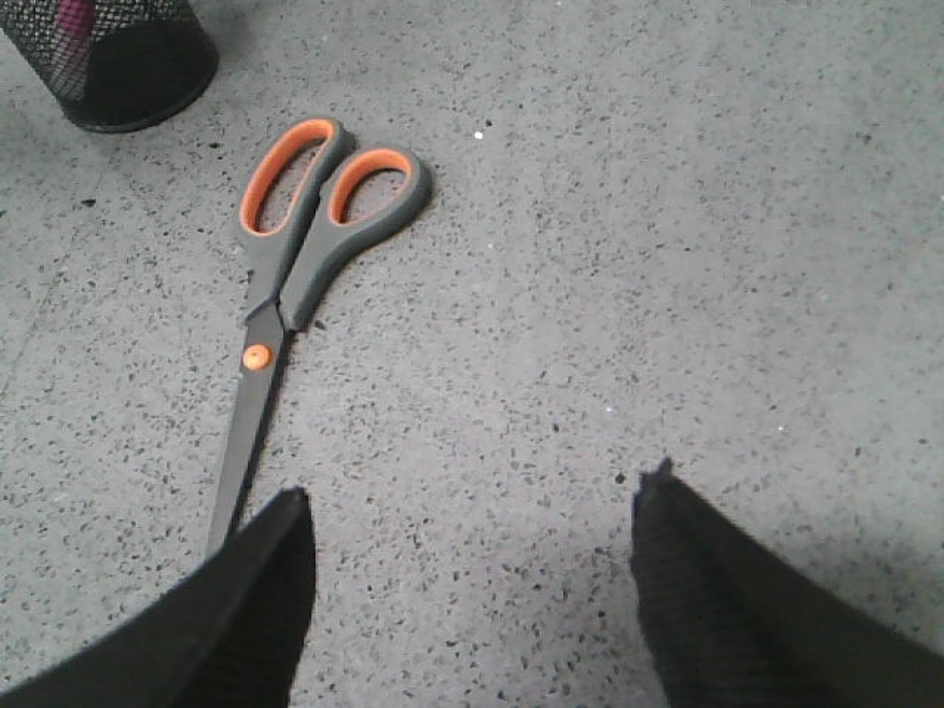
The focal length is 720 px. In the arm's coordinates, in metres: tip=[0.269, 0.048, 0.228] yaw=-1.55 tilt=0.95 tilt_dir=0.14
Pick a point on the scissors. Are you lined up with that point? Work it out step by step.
Scissors: pixel (297, 258)
Spot straight below the gripper: (547, 658)
Gap right in the image ≈ -0.087 m
Gap up in the image ≈ 0.150 m
Image right, in the arm's axes = (cos(yaw), sin(yaw)) = (cos(-1.55), sin(-1.55)) = (0.021, -1.000)
Image up, in the arm's axes = (-sin(yaw), cos(yaw)) = (1.000, 0.021)
Move = gap right · image right + gap up · image up = -0.087 · (0.021, -1.000) + 0.150 · (1.000, 0.021) = (0.148, 0.090) m
New position = tip + move = (0.269, 0.048) + (0.148, 0.090) = (0.417, 0.138) m
Length of the move = √(0.148² + 0.090²) = 0.173 m
Lined up (within 0.02 m)? 0.173 ≥ 0.02, so no
